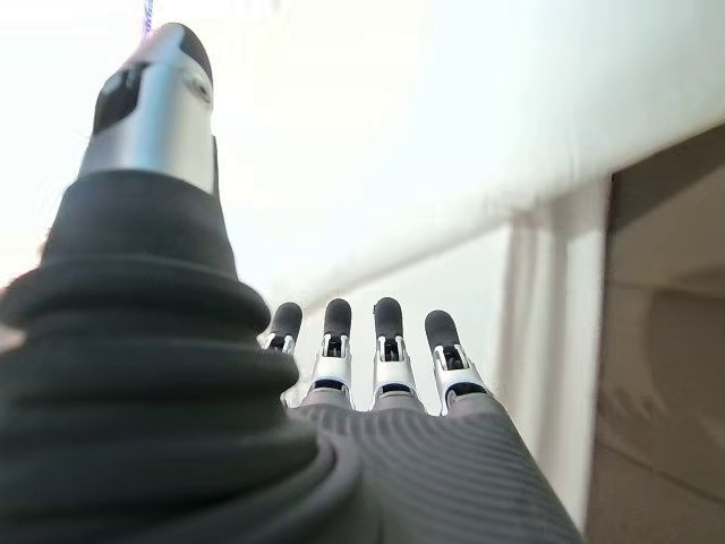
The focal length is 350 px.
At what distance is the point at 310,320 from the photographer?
74.2 cm

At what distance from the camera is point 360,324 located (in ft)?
1.995

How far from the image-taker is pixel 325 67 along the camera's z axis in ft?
2.099

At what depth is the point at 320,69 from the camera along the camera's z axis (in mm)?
654

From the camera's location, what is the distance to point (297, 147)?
0.719 m
